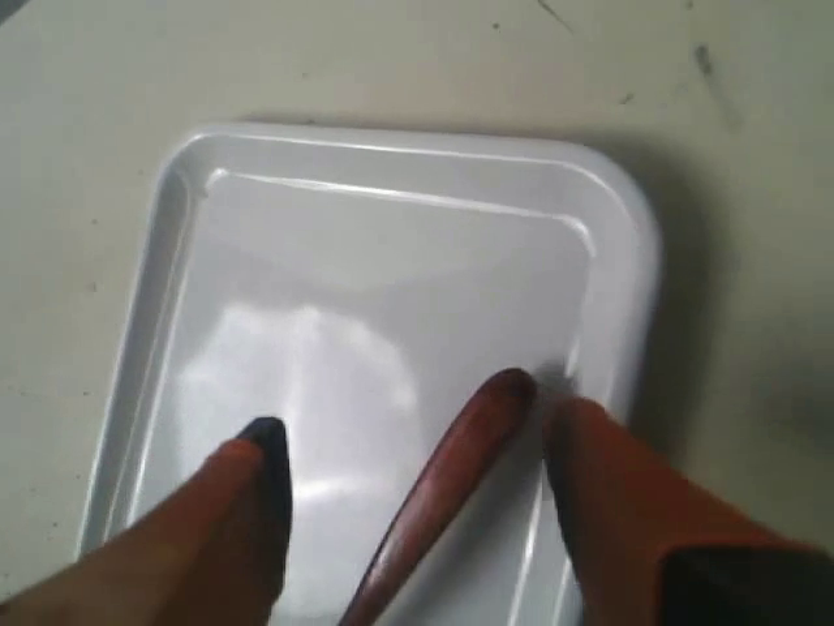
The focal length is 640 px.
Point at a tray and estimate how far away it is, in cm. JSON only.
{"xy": [365, 261], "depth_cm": 19.5}
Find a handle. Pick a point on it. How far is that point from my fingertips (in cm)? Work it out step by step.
Where the fingertips would meet: at (423, 467), depth ~ 12.0 cm
Handle: at (448, 489), depth ~ 15.7 cm
Ahead = object depth - fingertip depth = 15.7 - 12.0 = 3.7 cm
Right of the fingertips ~ 0.7 cm
Down from the fingertips ~ 1.6 cm
Distance = sqrt(ahead**2 + right**2 + down**2) = sqrt(3.7**2 + 0.7**2 + 1.6**2) = 4.1 cm
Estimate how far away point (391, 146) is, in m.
0.183
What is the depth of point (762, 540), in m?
0.070
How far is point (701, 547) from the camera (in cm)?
7.3
